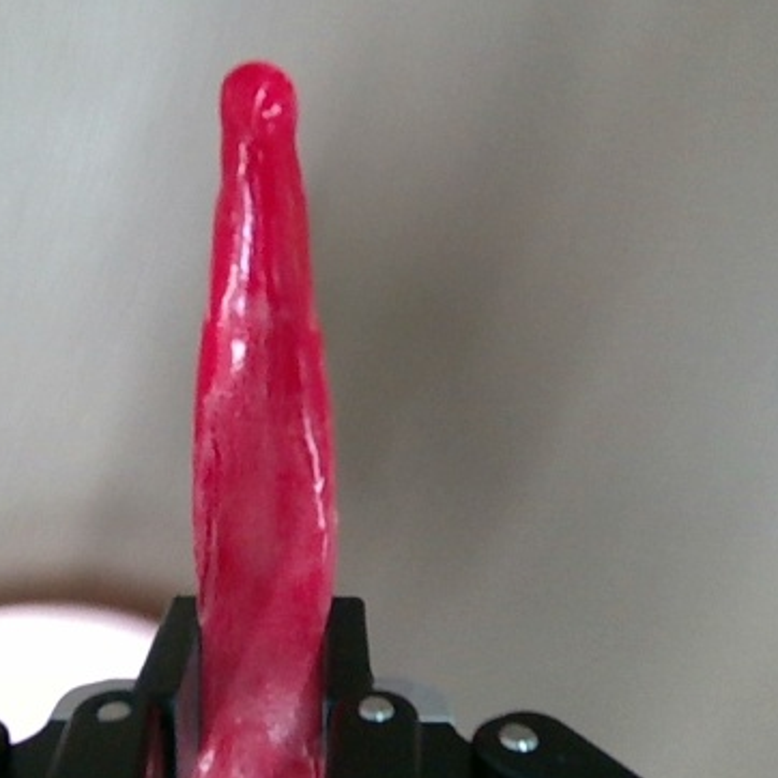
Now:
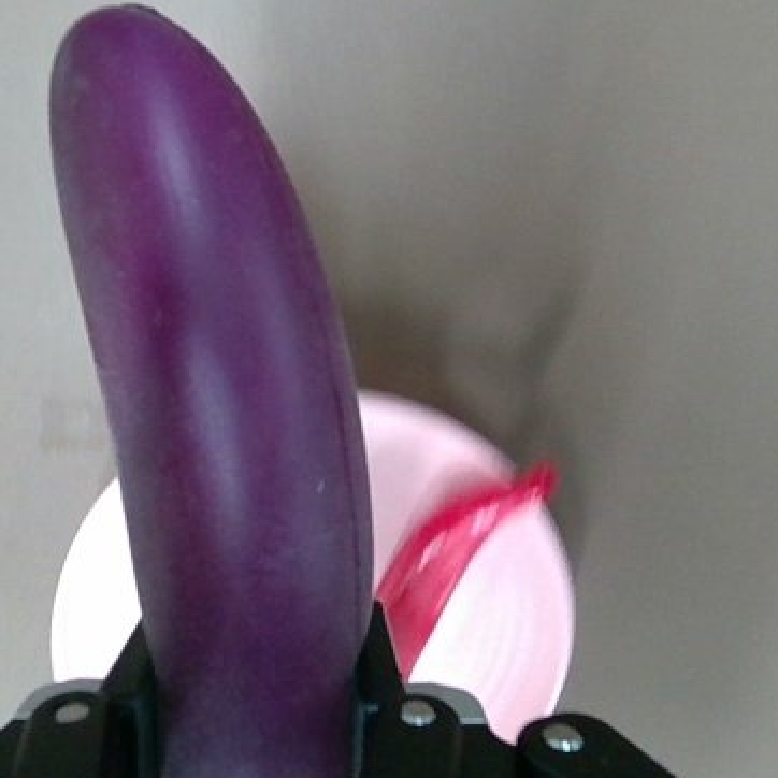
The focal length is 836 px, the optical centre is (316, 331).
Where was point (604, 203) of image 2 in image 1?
[410, 462]
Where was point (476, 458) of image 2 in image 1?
hidden
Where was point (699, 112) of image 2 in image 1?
[519, 389]
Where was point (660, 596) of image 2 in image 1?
out of view
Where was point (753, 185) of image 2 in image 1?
[561, 468]
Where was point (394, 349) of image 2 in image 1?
[166, 575]
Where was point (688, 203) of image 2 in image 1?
[495, 475]
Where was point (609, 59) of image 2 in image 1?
[437, 321]
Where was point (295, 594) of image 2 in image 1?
moved
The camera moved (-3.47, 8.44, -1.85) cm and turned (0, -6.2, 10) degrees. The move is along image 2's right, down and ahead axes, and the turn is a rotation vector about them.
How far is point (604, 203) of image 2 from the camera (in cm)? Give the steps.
Same point in image 1: (410, 462)
Lens distortion: small
Without the rotation = (410, 462) rotated by (0, 6.2, -10) degrees = (525, 438)
Shift in y = 438 - 203 = 235 px
Pixels from centre = 438 - 331 = 107 px
Depth = (focal length * move down - pixels from centre * move ahead) / shift = (836 * 8.44 - 107 * (-1.85)) / 235 = (7055.84 - (-197.95)) / 235 = 7253.79 / 235 = 30.9 cm
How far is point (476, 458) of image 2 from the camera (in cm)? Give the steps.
Same point in image 1: hidden, so can't triangulate
Depth ~ 30.0 cm
